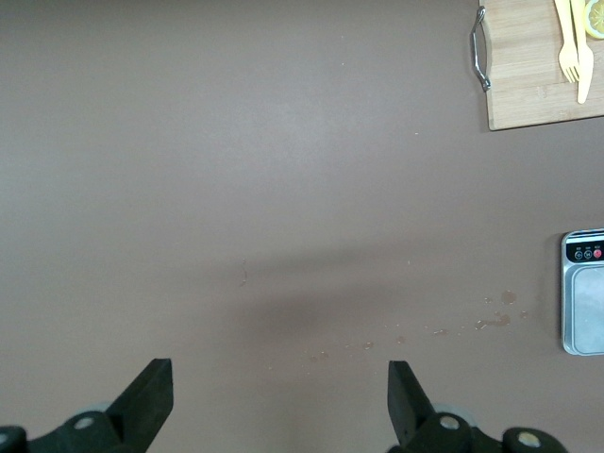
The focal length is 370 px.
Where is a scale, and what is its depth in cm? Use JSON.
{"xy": [581, 245], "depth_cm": 56.1}
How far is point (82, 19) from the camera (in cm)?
53.6
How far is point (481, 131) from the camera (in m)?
0.557
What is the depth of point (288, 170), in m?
0.566
